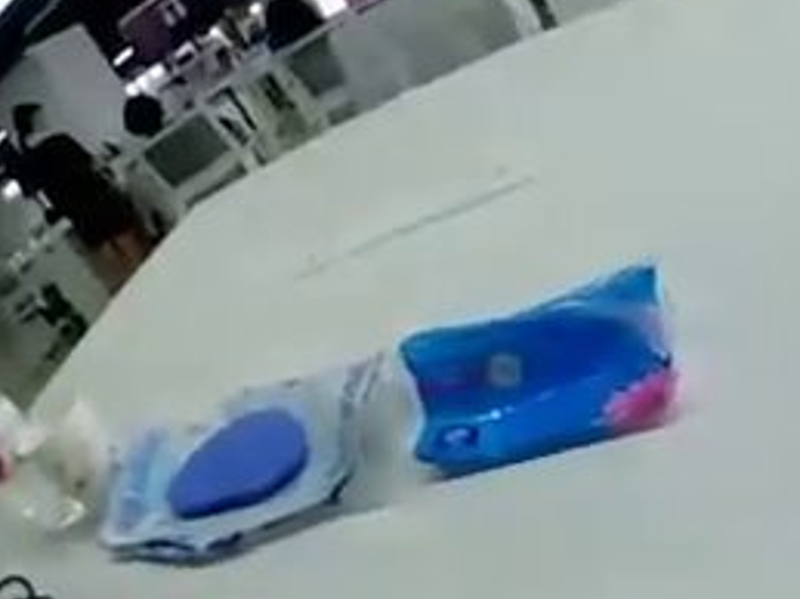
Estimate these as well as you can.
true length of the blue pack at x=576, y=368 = 126 mm.
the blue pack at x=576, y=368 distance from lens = 301 mm.
